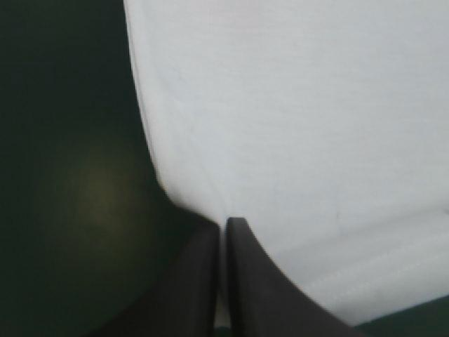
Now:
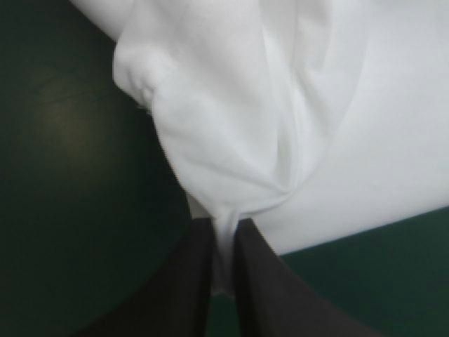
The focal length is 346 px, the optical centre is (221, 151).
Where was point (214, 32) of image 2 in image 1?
out of view
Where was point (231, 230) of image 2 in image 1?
moved
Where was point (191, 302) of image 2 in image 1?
on the gripper
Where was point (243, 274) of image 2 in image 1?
on the gripper
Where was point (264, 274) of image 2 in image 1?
on the gripper
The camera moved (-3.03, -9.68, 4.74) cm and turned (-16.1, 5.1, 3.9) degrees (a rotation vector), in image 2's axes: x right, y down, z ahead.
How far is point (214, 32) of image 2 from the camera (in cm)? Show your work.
Same point in image 1: out of view, so can't triangulate
Depth ≈ 10.8 cm
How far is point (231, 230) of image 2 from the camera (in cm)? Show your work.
Same point in image 1: it moved, so can't triangulate
Depth ≈ 10.5 cm
